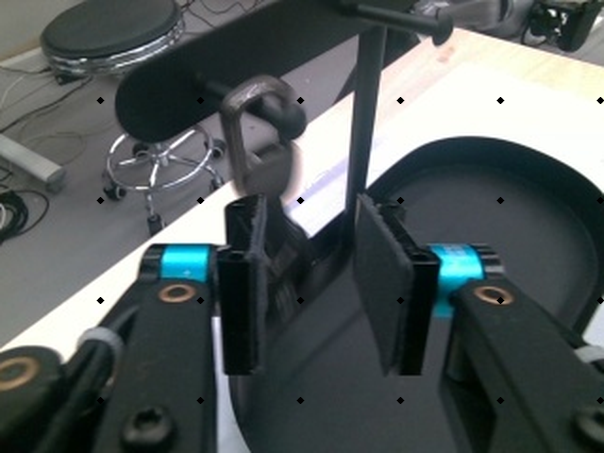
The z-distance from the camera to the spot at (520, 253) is 11.7in.
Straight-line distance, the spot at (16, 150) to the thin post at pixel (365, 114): 59.5in.
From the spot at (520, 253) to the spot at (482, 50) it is 12.7in.
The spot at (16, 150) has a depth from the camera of 52.1in.
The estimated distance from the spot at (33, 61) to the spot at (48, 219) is 44.2in.
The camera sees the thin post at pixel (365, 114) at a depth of 8.4in.
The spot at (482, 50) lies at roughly 20.1in from the camera.
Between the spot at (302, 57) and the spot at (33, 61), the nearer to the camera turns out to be the spot at (302, 57).
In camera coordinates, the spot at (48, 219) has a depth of 47.7in.
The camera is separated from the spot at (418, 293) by 3.2in.
